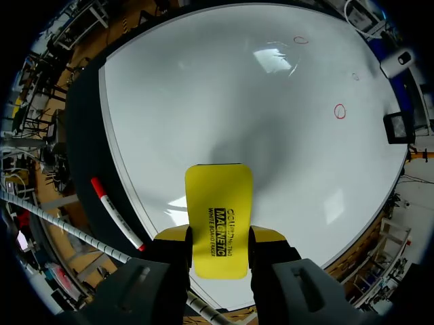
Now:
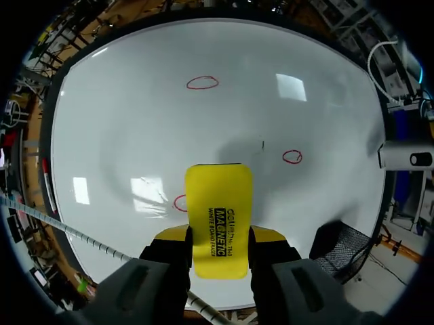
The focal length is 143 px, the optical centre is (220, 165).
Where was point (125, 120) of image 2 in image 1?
[270, 61]
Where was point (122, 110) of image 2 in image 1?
[259, 54]
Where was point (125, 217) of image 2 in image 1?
[309, 148]
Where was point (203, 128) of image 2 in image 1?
[321, 64]
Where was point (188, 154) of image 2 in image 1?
[324, 79]
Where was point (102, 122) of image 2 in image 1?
[240, 66]
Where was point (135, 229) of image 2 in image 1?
[320, 157]
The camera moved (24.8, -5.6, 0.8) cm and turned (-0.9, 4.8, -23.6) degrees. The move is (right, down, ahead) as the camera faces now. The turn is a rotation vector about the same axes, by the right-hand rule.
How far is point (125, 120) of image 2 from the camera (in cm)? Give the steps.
In image 1: (270, 61)
Lens distortion: too large to triangulate
Depth by eye ≈ 15.9 cm
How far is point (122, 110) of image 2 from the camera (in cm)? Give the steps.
In image 1: (259, 54)
Lens distortion: too large to triangulate
Depth by eye ≈ 15.8 cm
